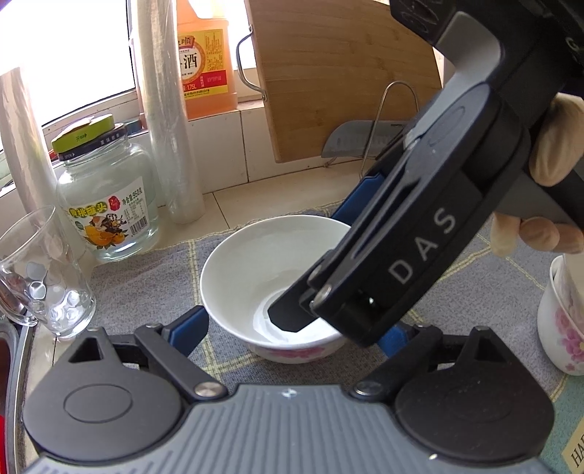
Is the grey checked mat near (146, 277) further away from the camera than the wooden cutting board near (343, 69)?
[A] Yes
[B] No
[B] No

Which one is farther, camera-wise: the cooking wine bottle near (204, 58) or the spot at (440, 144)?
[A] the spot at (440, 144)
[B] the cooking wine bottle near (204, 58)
[B] the cooking wine bottle near (204, 58)

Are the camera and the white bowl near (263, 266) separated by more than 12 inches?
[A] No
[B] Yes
[A] No

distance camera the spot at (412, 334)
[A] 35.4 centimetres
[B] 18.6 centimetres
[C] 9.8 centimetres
[C] 9.8 centimetres

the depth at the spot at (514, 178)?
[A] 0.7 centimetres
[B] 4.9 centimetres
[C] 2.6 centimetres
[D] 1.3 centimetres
[B] 4.9 centimetres

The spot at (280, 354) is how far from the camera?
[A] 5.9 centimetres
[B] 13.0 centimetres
[B] 13.0 centimetres

